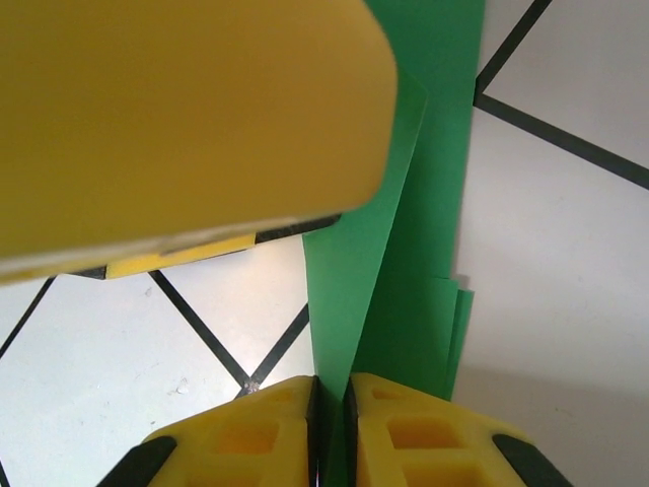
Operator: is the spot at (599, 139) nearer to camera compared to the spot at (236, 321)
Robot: Yes.
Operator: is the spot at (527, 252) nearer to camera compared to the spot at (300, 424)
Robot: No.
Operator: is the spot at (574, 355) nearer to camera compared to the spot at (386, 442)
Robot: No.
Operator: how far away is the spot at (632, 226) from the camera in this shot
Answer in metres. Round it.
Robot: 0.08
